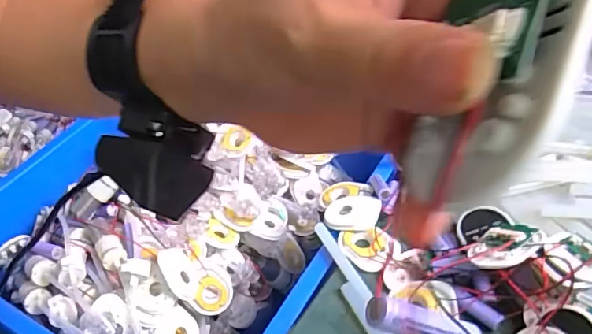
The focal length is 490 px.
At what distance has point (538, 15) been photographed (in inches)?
4.04

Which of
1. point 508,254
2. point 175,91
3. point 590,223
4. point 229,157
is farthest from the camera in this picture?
point 229,157

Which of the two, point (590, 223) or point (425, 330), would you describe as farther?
point (590, 223)

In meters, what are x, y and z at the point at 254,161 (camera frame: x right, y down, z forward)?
(-0.057, -0.007, 0.672)

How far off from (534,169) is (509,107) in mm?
460

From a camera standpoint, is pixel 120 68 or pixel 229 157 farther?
pixel 229 157

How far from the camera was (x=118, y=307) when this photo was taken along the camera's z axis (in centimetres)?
47.9

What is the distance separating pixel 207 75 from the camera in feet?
0.550

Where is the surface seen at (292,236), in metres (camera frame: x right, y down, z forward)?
(-0.006, 0.100, 0.706)

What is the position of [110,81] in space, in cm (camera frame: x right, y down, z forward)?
(-8.3, -3.8, 21.5)

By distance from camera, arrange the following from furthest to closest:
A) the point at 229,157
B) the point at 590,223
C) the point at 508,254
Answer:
1. the point at 229,157
2. the point at 590,223
3. the point at 508,254

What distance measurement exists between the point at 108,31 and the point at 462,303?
1.165 ft

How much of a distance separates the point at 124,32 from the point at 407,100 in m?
0.138

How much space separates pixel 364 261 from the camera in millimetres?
488

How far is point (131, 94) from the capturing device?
0.710 feet

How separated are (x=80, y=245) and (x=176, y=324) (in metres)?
0.138

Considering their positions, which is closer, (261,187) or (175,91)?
(175,91)

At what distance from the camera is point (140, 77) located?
20.2 cm

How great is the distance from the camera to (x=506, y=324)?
0.423 meters

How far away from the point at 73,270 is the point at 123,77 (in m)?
0.339

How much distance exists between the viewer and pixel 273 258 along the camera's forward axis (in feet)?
2.184

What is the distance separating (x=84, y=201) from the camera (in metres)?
0.557

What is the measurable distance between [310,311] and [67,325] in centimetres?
23.8
